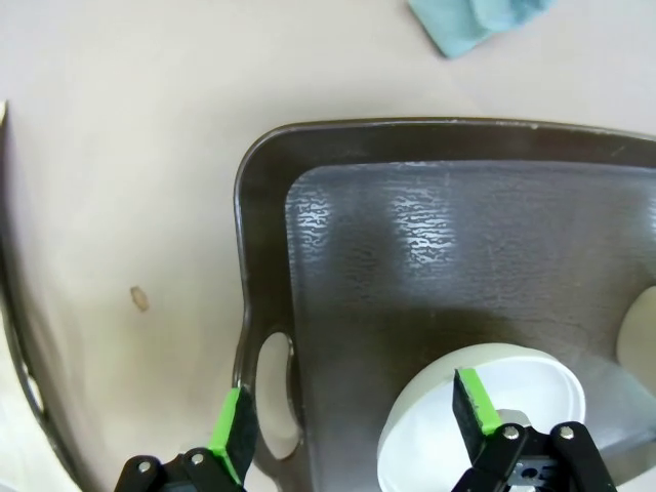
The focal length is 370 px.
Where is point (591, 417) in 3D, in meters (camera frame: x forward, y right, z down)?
(0.213, 0.202, 0.127)

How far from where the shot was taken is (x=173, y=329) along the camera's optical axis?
0.20 meters

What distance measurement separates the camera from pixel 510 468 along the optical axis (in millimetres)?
74

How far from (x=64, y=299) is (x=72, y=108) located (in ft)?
0.40

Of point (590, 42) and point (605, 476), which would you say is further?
point (590, 42)

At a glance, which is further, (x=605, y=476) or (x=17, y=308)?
(x=17, y=308)

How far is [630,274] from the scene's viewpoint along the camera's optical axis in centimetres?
18.9

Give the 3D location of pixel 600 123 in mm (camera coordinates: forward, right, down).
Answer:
(174, 166, -78)

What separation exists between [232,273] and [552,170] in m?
0.19

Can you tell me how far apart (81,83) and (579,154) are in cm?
29.0

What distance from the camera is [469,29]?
163 millimetres

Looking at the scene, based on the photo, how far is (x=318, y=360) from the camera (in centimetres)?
20.2

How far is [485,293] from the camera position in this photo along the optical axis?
192 millimetres

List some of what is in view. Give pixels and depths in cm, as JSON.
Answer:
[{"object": "bowl", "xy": [513, 401], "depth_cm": 15.7}]

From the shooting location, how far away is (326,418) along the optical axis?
21.0 cm

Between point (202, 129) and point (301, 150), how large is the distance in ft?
0.19

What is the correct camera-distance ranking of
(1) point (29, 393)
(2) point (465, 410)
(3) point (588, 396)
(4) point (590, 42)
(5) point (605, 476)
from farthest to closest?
(3) point (588, 396), (1) point (29, 393), (4) point (590, 42), (2) point (465, 410), (5) point (605, 476)

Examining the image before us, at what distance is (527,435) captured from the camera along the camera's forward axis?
8.6cm
